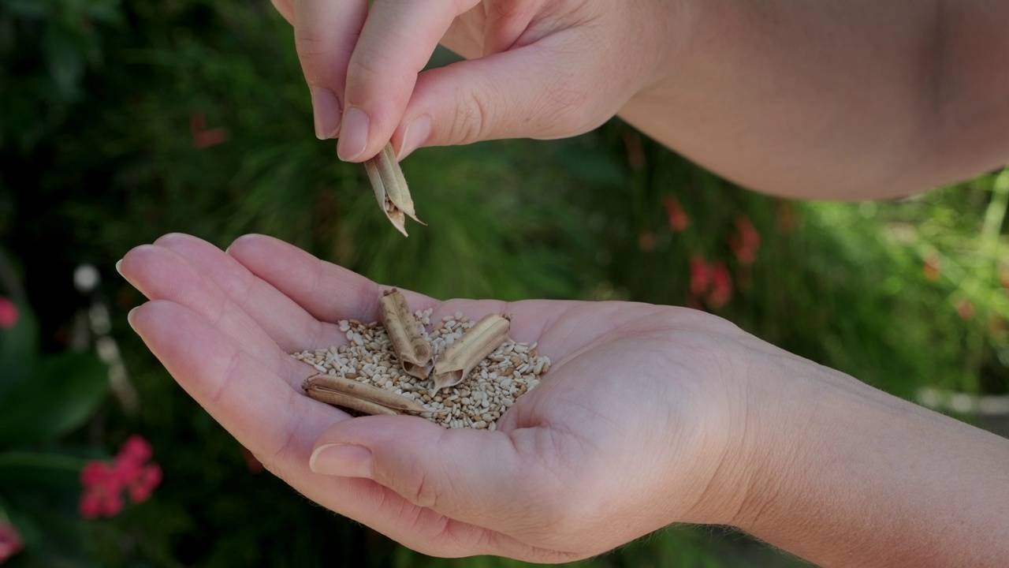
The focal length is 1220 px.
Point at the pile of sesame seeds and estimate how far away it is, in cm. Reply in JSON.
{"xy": [449, 400], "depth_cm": 30.9}
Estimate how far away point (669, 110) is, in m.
0.37
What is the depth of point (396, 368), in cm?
32.2
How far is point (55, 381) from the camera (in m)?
0.41
